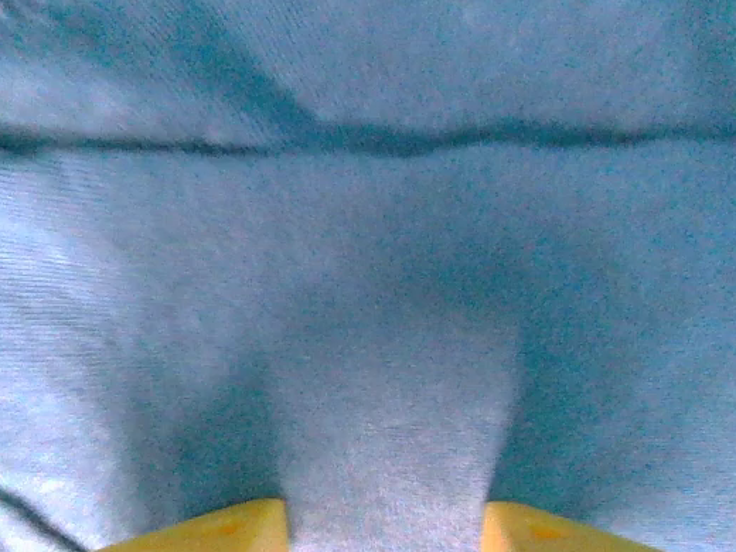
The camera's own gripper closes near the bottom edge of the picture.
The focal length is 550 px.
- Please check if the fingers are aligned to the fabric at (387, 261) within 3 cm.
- nope
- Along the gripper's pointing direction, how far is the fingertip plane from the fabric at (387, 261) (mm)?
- 9 mm forward.
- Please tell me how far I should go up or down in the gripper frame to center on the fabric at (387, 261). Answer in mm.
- 45 mm up.
